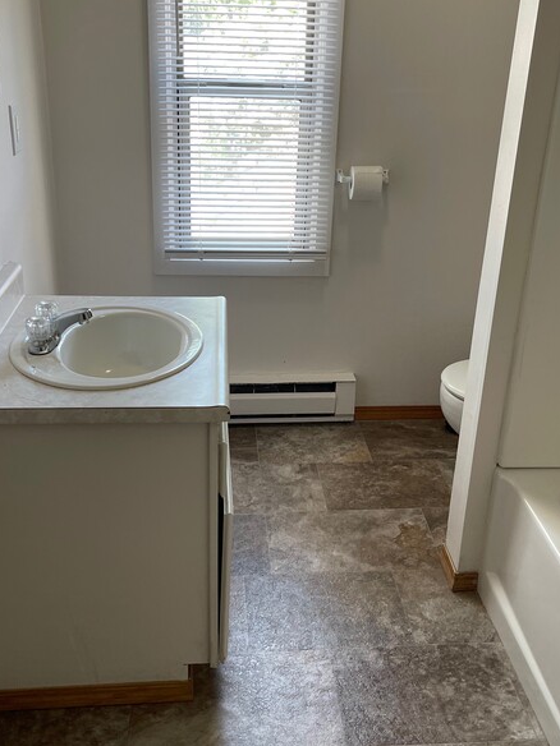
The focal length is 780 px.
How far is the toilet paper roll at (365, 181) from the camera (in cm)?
297.3
